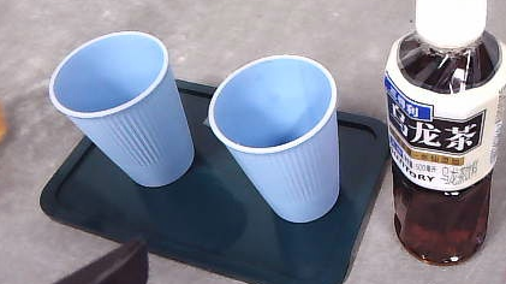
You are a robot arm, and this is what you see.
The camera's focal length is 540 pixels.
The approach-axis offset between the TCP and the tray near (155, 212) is 26.9 centimeters.
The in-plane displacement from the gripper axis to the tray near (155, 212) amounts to 13.9 centimeters left and 14.7 centimeters down.
